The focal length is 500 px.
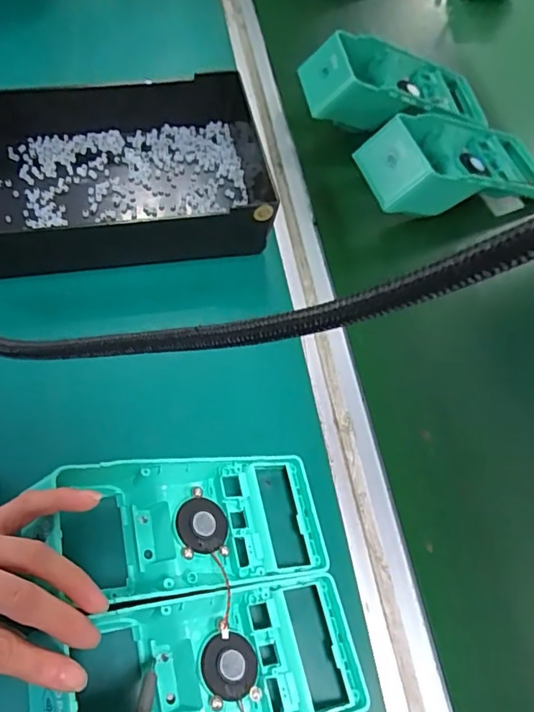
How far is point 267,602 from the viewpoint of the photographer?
28.8cm

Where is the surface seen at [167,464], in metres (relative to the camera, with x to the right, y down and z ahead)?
(-0.064, 0.070, 0.302)

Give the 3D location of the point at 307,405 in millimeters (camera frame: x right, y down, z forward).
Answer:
(27, 41, 386)

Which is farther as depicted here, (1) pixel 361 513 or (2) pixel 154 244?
(2) pixel 154 244

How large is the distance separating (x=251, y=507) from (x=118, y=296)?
0.672 ft

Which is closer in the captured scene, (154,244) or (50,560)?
(50,560)

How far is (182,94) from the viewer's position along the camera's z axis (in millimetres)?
479

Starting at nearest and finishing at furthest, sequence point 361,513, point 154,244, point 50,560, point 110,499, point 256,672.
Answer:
point 50,560, point 256,672, point 110,499, point 361,513, point 154,244

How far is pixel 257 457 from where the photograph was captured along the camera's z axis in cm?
33.5

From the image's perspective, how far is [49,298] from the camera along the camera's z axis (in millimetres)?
390

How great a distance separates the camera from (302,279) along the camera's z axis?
0.445 m

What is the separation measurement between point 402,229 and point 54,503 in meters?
0.405

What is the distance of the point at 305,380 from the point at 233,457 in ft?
0.330

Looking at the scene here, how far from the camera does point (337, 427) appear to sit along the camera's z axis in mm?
385

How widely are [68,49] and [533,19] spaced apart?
1.887 feet

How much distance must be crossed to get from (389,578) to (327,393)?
0.138m

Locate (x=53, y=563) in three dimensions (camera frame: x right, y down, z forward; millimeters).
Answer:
(-106, 104, 222)

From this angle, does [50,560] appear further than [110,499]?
No

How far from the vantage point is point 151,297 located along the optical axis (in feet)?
1.349

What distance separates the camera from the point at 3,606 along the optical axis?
0.202 metres

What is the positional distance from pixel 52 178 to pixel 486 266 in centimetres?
44.9

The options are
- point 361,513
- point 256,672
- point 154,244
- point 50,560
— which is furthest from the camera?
point 154,244

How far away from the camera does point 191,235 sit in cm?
40.8
